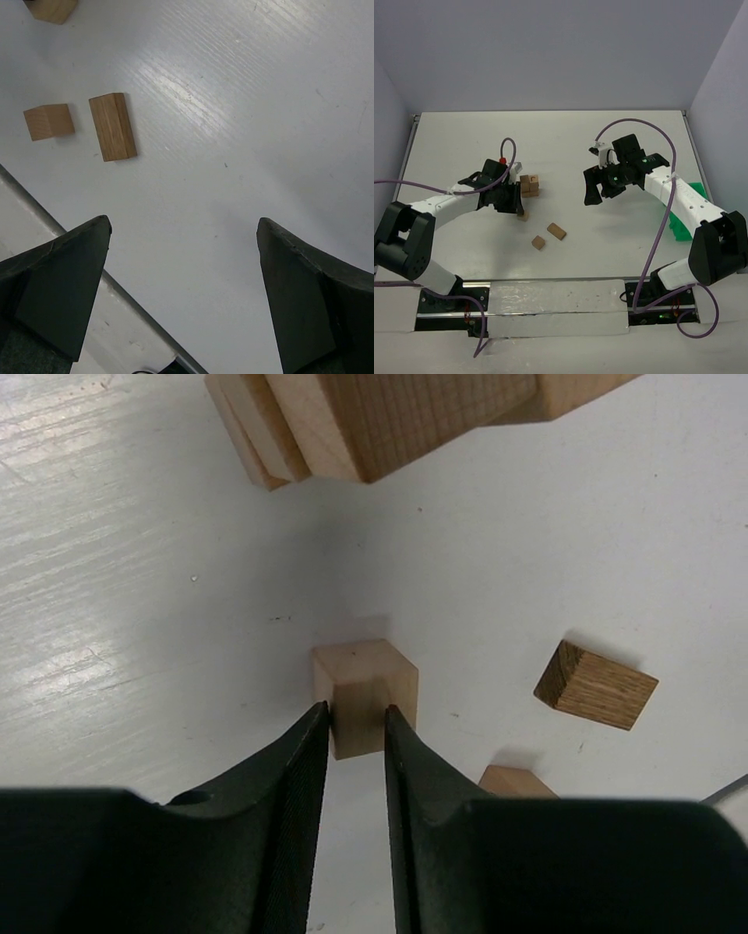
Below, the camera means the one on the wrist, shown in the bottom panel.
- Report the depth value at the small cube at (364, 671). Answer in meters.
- around 0.14 meters
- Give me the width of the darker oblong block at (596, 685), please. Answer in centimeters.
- around 3 centimeters
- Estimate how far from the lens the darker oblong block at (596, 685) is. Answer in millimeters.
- around 208 millimeters
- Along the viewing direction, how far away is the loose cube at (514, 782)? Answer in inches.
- around 8 inches
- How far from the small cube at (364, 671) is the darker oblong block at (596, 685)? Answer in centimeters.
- around 12 centimeters
